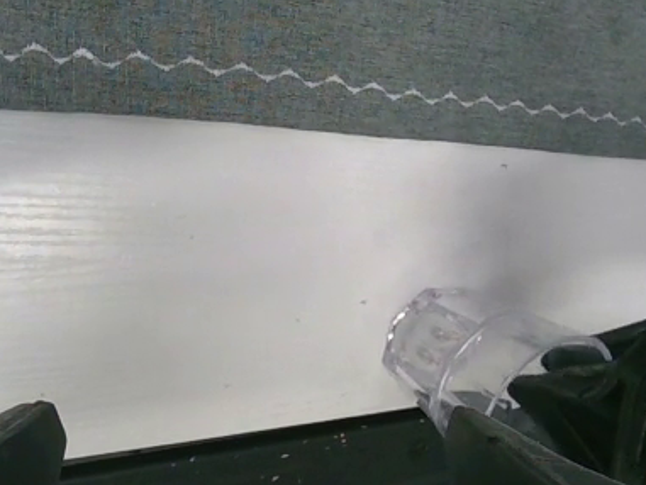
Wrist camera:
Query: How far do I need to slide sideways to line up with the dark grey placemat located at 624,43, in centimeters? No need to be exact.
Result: 19 cm to the right
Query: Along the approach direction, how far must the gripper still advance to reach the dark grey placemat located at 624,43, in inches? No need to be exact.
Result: approx. 10 in
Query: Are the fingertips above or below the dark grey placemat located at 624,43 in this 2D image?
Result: below
